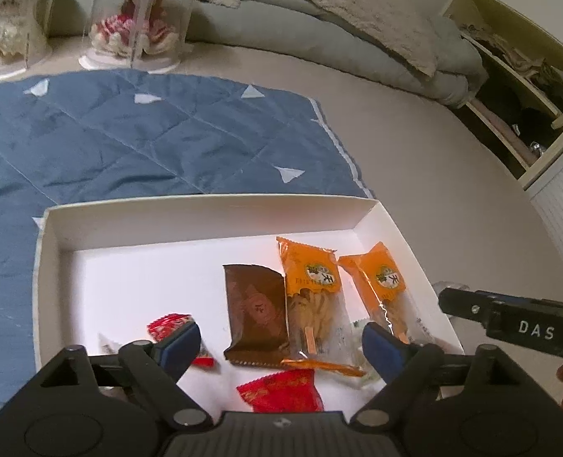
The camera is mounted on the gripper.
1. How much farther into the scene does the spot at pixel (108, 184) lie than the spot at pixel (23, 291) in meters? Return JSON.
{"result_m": 0.090}
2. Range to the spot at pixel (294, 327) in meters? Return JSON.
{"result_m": 0.215}
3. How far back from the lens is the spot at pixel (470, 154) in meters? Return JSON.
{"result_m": 0.912}
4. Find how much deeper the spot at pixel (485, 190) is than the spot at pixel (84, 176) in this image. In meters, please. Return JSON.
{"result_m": 0.497}
